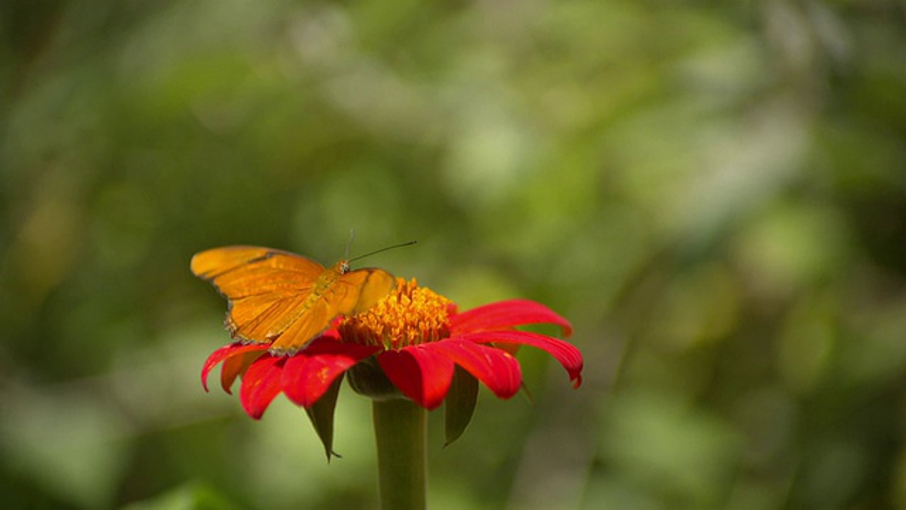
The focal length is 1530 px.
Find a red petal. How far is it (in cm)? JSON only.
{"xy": [538, 342], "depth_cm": 28.8}
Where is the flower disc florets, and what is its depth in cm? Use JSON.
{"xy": [401, 319], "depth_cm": 29.9}
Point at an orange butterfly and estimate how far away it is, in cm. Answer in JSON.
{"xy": [286, 293], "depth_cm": 29.9}
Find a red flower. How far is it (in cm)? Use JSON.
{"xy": [399, 353], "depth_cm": 28.5}
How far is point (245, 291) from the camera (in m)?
0.303
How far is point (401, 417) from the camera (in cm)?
29.3
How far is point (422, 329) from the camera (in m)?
0.302
